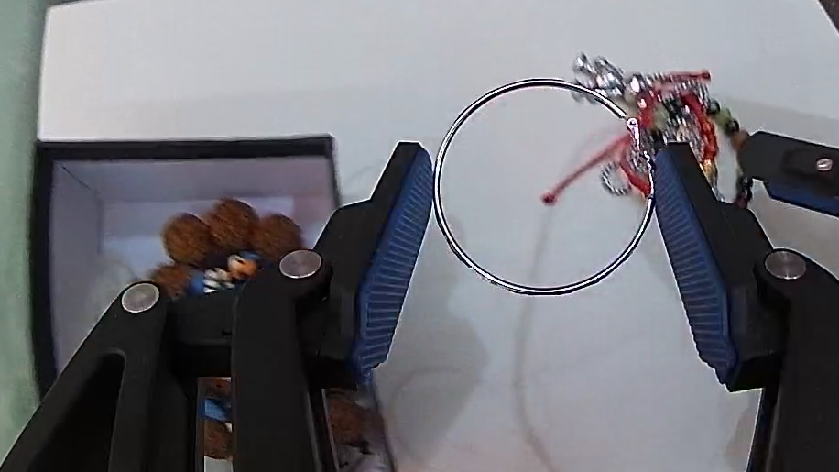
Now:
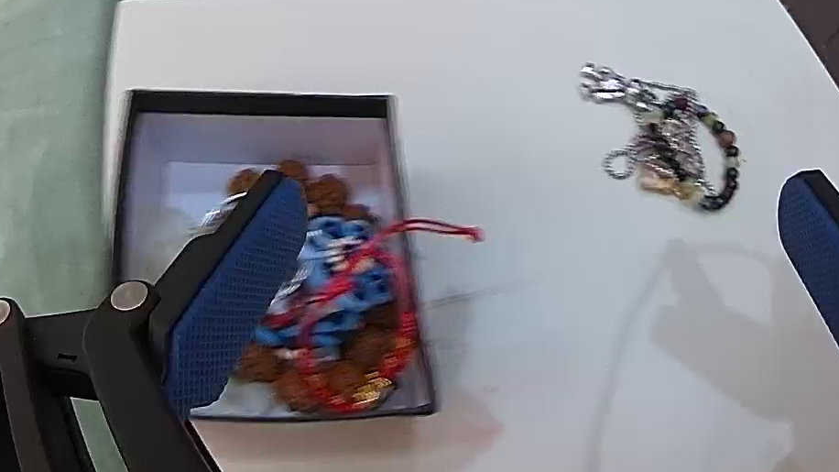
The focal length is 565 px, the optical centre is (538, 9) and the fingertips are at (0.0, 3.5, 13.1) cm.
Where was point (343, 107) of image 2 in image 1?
[279, 149]
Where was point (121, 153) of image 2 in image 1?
[31, 218]
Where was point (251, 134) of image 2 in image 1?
[182, 176]
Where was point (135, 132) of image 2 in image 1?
[50, 185]
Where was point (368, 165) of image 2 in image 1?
[322, 201]
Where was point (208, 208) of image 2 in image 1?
[149, 258]
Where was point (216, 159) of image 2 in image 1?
[156, 199]
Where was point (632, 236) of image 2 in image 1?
[630, 261]
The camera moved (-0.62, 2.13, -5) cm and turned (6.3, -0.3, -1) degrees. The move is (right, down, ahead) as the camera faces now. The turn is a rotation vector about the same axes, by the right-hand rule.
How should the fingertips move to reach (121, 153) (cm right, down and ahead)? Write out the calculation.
Same point in image 1: (31, 218)
Lens distortion: too large to triangulate
Estimated depth ≈ 15.2 cm
Right of the camera ≈ -14.5 cm
Down from the camera ≈ 5.0 cm
From the fingertips = (right, down, depth) - fingertips = (-14.5, 5.0, 15.2) - (0.0, 3.5, 13.1) = (-14.5, 1.5, 2.1) cm
Would the fingertips close on that exact spot? no
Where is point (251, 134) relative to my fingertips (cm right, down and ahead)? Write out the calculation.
Same point in image 1: (182, 176)
Lens distortion: too large to triangulate
Estimated depth ≈ 20.0 cm
Right of the camera ≈ -11.4 cm
Down from the camera ≈ 4.9 cm
From the fingertips = (right, down, depth) - fingertips = (-11.4, 4.9, 20.0) - (0.0, 3.5, 13.1) = (-11.4, 1.4, 6.9) cm
Would the fingertips close on that exact spot? no
